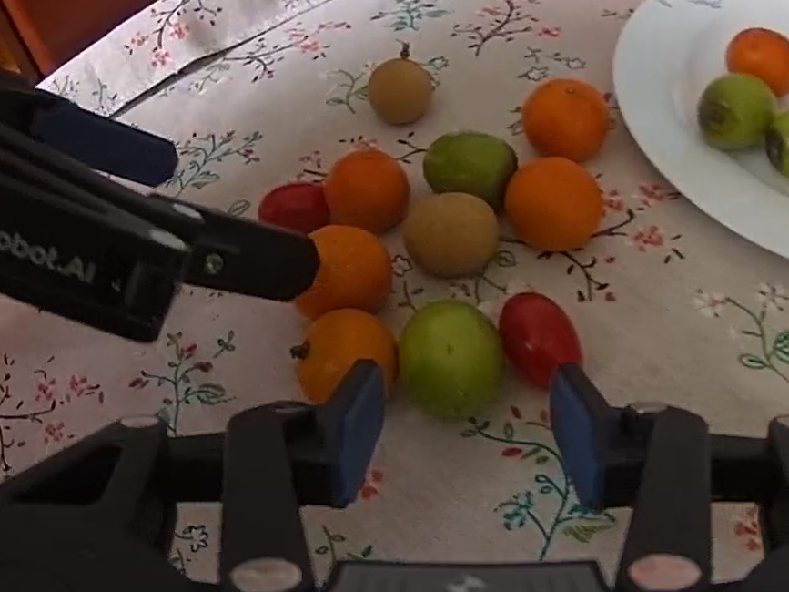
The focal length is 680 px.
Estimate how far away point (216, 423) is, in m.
0.199
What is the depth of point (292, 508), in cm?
6.7
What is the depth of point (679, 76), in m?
0.266
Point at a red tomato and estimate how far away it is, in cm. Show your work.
Location: (536, 334)
Edges: (508, 358), (566, 315)
Size in the image = √((566 - 508)² + (358 - 315)²) = 72 px
True size ≈ 2.0 cm
Depth = focal length × true size / size in the image = 680 × 2.0 / 72 = 18.9 cm
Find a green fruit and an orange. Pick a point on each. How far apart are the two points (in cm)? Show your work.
Green fruit: at (450, 351), depth ≈ 17.8 cm
Orange: at (551, 202), depth ≈ 21.3 cm
Difference across the image ≈ 5.1 cm
Depth difference = 21.3 - 17.8 = 3.5 cm
Distance = √(difference across the image² + depth difference²) = √(5.1² + 3.5²) = 6.2 cm
